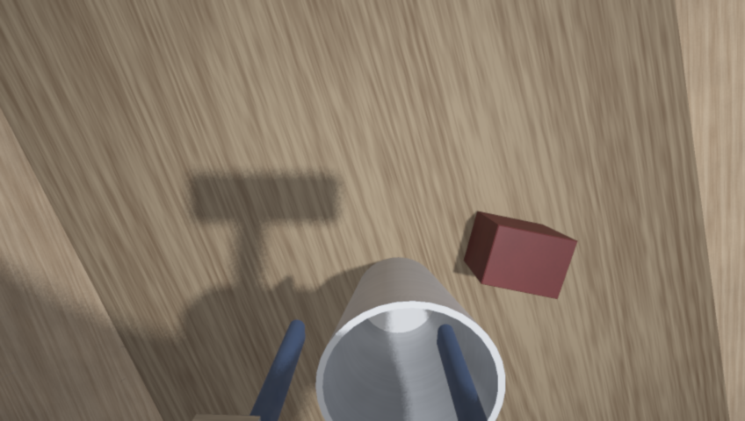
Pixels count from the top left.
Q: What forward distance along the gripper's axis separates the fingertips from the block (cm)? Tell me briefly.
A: It's 5.8 cm.
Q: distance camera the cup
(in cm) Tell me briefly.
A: About 21.5 cm.
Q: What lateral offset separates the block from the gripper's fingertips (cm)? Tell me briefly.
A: 8.2 cm to the right.
